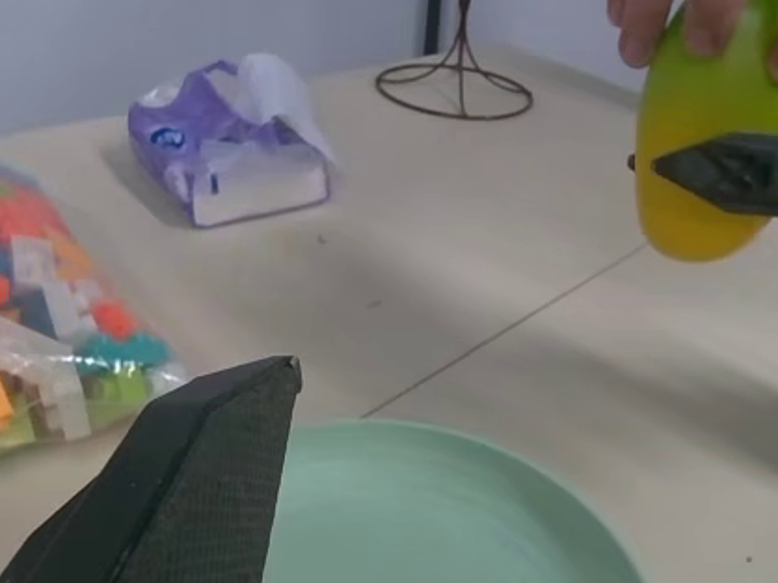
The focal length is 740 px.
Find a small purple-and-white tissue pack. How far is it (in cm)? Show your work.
Position in the image: (226, 159)
Opposite edges: (156, 178), (311, 114)
Size in pixels = √((311 − 156)² + (178 − 114)²) = 168 px
Real size ≈ 10.4 cm
Depth = focal length × real size / size in pixels = 740 × 10.4 / 168 = 45.8 cm
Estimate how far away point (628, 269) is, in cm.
46.4
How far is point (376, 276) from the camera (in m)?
0.42
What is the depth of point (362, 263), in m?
0.43
